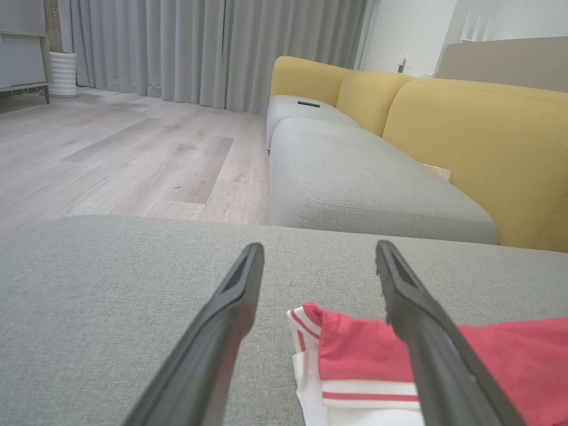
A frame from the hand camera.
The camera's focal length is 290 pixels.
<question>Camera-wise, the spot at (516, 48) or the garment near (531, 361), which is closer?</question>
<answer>Comparing the spot at (516, 48) and the garment near (531, 361), the smaller distance from the camera belongs to the garment near (531, 361).</answer>
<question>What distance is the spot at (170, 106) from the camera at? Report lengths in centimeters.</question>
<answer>The range from the camera to the spot at (170, 106) is 312.4 cm.</answer>
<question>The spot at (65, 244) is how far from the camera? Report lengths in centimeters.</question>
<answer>From the viewpoint of this photo, the spot at (65, 244) is 34.3 cm away.</answer>
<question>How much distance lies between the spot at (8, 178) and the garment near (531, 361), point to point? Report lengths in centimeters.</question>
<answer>In the real scene, the spot at (8, 178) and the garment near (531, 361) are separated by 168.5 cm, point to point.</answer>
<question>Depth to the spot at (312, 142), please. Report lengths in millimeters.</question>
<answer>The distance from the camera to the spot at (312, 142) is 1013 mm.</answer>
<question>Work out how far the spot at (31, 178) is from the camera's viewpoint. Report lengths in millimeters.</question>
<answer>Looking through the camera, the spot at (31, 178) is about 1276 mm away.</answer>
